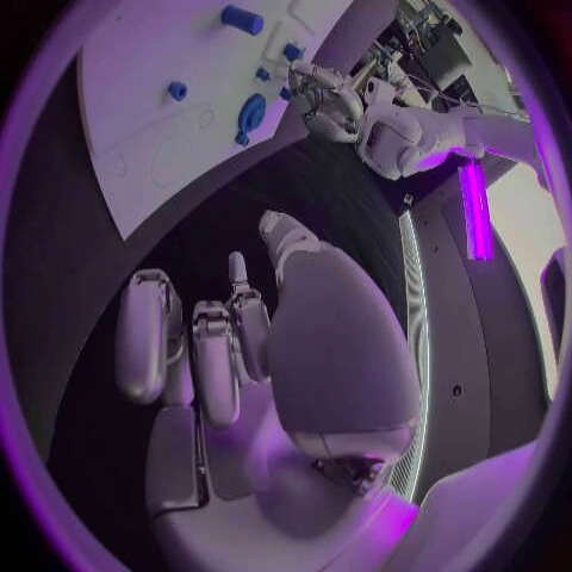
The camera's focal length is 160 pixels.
**From the camera, how far is the point at <159, 142> in metres?**
0.118 m

**The point at <198, 155> and the point at <182, 141>: which one is nearer to the camera?**
the point at <182, 141>

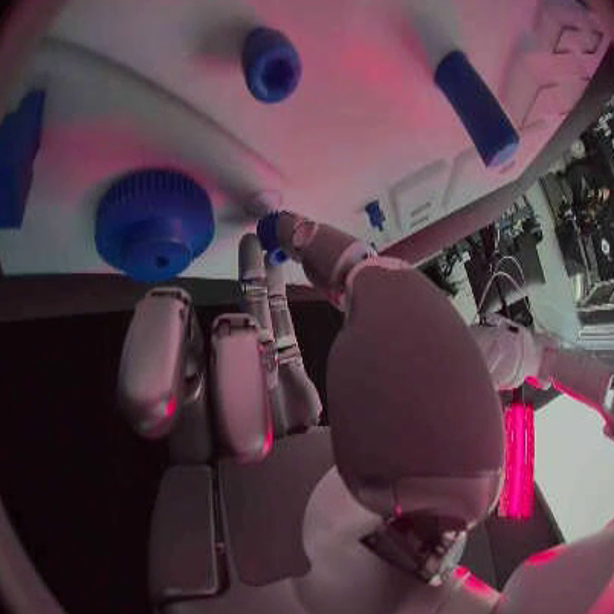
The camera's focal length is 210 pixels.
**From the camera, how far is the point at <446, 168> in metres?**
0.140 m

**The point at <339, 167> and the point at <167, 217>: which one is nearer to the camera?**
the point at <167, 217>

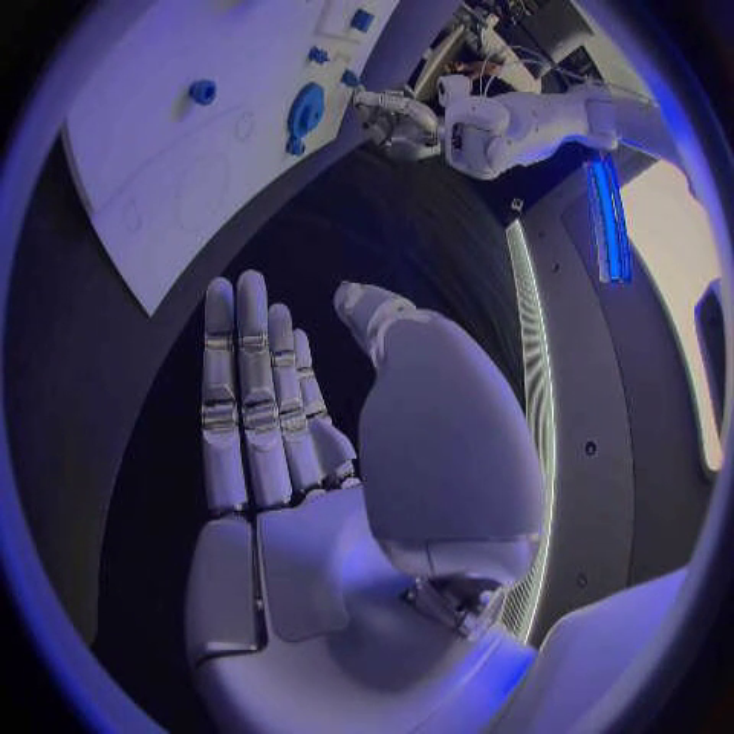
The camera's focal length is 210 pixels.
**From the camera, how far is the point at <237, 196> in metres?**
0.183 m

**The point at <220, 272> and the point at <246, 263>: which one is nearer to the camera?**
the point at <220, 272>

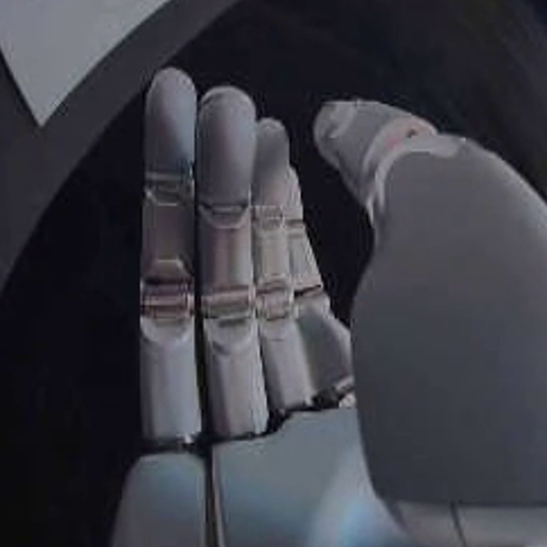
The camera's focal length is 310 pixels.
**From the camera, how far is the point at <105, 143> in metres?**
0.273 m

**The point at <159, 57> and the point at <222, 16>: which one is nearer to the camera?**
the point at <159, 57>

